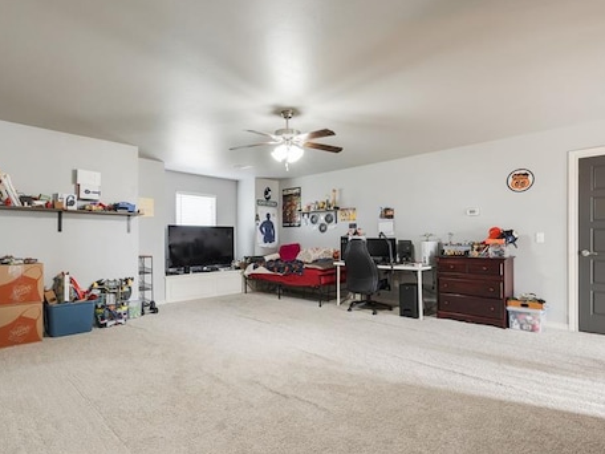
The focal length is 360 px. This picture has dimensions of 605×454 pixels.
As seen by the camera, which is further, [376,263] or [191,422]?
[376,263]

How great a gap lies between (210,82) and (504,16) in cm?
209

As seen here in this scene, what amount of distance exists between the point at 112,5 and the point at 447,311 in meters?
4.63

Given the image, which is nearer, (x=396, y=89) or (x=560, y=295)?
(x=396, y=89)

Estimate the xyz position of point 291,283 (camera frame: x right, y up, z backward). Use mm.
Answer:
(-205, -996, -6195)

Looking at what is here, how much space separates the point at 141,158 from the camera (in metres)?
5.58

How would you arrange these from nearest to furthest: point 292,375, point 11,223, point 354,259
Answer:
point 292,375 → point 11,223 → point 354,259

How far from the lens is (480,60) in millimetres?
2692

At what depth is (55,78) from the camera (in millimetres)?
2885

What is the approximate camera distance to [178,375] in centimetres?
273

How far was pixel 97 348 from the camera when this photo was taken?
3.39m

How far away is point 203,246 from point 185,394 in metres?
4.40

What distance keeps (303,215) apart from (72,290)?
14.2 feet

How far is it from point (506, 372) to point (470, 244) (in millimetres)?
2272

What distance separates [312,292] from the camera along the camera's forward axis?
685 cm

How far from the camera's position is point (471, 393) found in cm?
245

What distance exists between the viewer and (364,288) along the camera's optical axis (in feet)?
16.7

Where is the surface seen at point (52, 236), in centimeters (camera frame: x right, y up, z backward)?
(-300, -13, -421)

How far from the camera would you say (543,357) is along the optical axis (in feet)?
10.6

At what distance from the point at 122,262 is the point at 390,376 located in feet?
12.7

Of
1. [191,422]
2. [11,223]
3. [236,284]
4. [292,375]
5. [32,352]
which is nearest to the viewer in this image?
[191,422]

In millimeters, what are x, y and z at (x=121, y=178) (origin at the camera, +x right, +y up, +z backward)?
(-2474, 648, -4848)

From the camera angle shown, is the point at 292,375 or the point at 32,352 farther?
the point at 32,352
